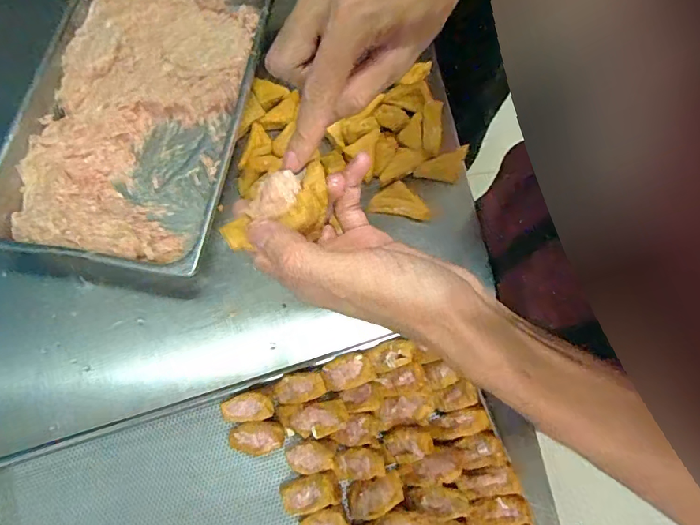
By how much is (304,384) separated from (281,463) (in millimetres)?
111

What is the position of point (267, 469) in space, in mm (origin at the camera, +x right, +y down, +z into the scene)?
(-103, 256, 555)

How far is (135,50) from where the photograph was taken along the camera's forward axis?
2.357 ft

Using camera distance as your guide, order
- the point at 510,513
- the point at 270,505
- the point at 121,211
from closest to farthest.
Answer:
1. the point at 510,513
2. the point at 270,505
3. the point at 121,211

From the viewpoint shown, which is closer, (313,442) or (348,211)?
(348,211)

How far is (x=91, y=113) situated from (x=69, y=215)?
0.19m

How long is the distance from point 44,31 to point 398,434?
1.26 metres

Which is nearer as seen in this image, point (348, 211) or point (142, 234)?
point (348, 211)

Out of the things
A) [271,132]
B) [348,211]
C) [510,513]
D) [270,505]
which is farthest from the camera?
[271,132]

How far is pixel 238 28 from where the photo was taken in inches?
28.50

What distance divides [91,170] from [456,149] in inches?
21.49

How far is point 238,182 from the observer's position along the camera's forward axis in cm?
67.7

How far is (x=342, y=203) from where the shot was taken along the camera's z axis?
0.974 feet

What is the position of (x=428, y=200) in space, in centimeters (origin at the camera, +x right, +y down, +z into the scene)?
(12.1, -9.6, 71.4)

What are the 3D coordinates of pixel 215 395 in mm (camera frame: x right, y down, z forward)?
(-167, 165, 550)

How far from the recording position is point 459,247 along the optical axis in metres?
0.72

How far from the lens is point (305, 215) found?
10.73 inches

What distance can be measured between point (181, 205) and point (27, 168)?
24.0 centimetres

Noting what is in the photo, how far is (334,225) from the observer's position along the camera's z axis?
0.31 m

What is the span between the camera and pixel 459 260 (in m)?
0.72

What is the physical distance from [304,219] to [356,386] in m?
0.32

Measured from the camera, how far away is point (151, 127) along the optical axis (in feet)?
2.37

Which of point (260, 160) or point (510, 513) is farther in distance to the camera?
point (260, 160)
